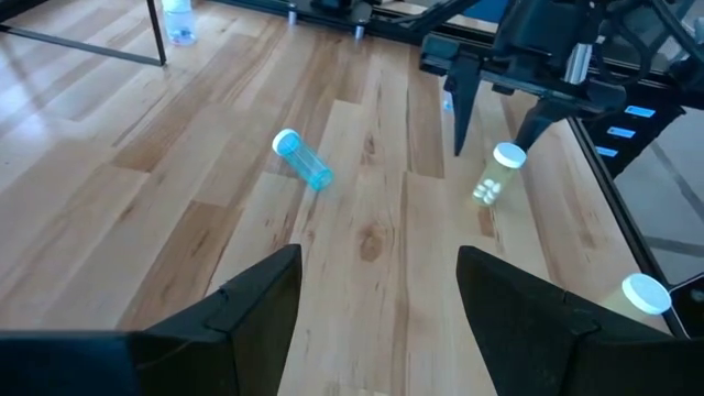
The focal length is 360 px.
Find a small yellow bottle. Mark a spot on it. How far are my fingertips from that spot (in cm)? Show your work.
Where the fingertips would meet: at (387, 263), depth ≈ 11.0 cm
Small yellow bottle: at (507, 161), depth ≈ 30.5 cm
Forward = object depth - fingertip depth = 30.5 - 11.0 = 19.5 cm
Right of the fingertips ≈ 12.1 cm
Down from the fingertips ≈ -5.3 cm
Distance = √(forward² + right² + down²) = √(19.5² + 12.1² + (-5.3)²) = 23.6 cm
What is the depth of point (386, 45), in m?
0.552
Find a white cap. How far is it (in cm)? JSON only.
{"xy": [646, 293], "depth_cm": 23.0}
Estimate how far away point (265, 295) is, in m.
0.071
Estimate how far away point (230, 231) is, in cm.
28.3
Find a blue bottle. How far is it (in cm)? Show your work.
Location: (289, 146)
Edge pixels: (278, 134), (327, 184)
Span in the image = √((327 - 278)² + (184 - 134)²) = 70 px
Physical span ≈ 6.7 cm
Depth = focal length × physical span / span in the image = 360 × 6.7 / 70 = 34.5 cm
